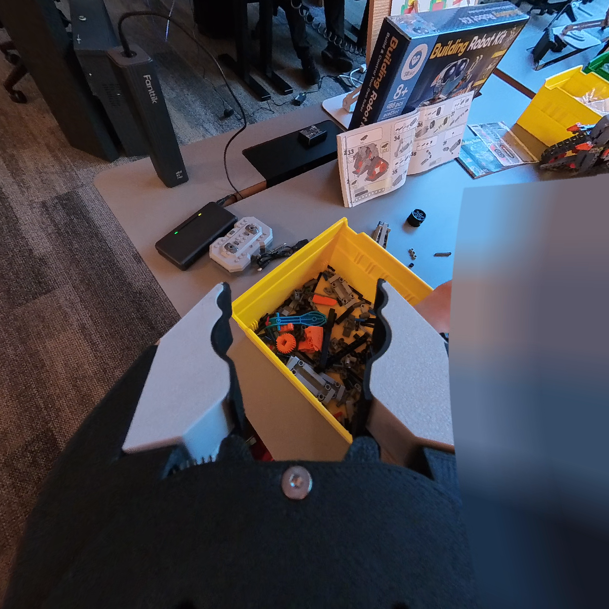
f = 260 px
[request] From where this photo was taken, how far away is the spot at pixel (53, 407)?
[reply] about 893 mm
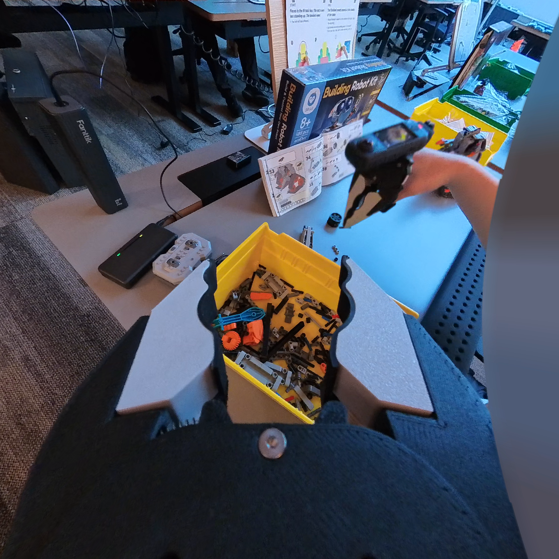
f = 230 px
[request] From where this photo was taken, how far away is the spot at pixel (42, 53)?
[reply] about 2056 mm
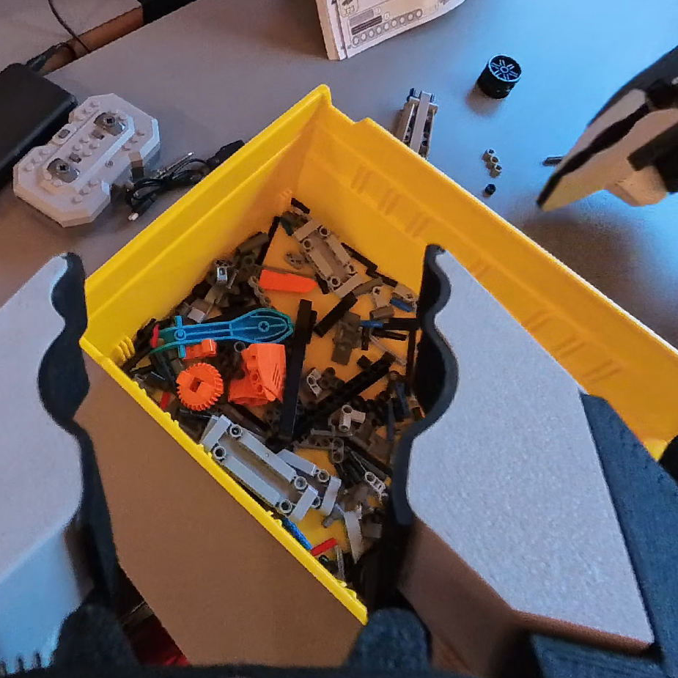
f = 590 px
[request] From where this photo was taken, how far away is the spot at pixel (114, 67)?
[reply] about 438 mm
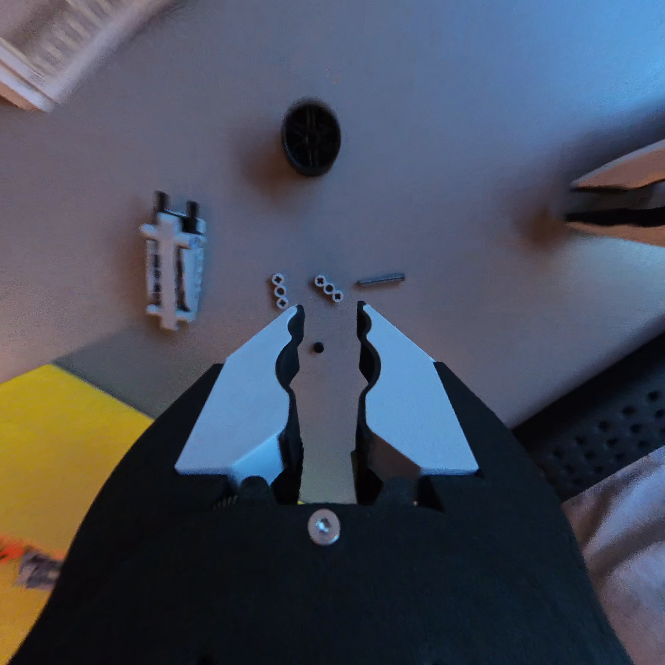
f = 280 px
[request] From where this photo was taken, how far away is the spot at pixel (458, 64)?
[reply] about 151 mm
